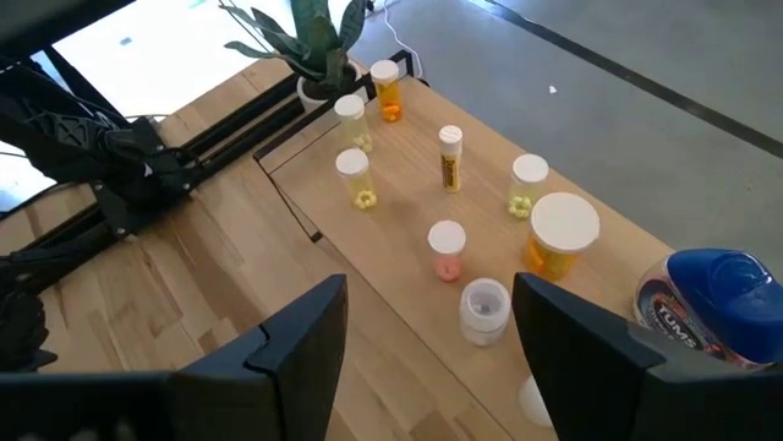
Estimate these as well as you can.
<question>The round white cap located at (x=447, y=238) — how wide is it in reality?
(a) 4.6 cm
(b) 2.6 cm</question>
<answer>b</answer>
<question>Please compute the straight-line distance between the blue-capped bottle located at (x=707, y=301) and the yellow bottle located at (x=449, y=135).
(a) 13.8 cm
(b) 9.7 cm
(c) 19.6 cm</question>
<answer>c</answer>
